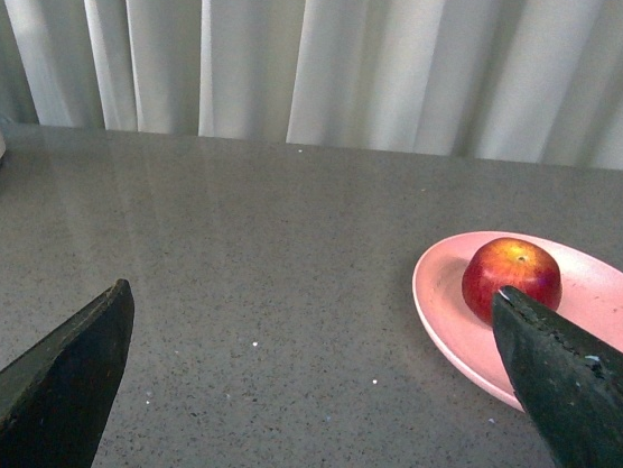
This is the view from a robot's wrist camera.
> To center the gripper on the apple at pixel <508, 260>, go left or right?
Right.
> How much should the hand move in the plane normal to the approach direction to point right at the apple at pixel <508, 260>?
196 mm right, then 159 mm down.
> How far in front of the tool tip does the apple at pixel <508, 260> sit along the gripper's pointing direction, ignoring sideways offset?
224 mm.
